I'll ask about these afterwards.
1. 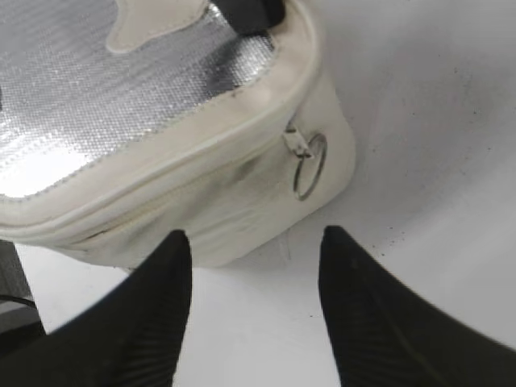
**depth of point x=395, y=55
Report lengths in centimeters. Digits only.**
23.9

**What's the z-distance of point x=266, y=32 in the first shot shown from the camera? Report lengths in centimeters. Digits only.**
12.9

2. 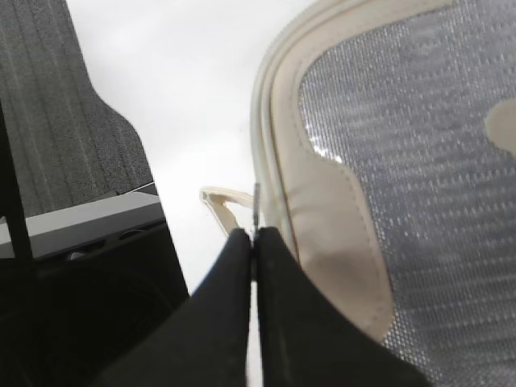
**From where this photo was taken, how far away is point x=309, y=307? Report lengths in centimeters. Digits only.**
7.8

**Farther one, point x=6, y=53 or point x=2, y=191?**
point x=6, y=53

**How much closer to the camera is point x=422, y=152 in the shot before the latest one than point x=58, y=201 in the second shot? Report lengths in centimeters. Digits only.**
112.5

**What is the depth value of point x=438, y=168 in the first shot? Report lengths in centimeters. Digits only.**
21.4

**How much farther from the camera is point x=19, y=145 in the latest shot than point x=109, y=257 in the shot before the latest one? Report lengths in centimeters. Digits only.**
125.7

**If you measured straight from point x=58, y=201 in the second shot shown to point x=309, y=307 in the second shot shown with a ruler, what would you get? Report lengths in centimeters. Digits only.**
144.3

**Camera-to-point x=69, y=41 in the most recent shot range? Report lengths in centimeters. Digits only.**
136.7

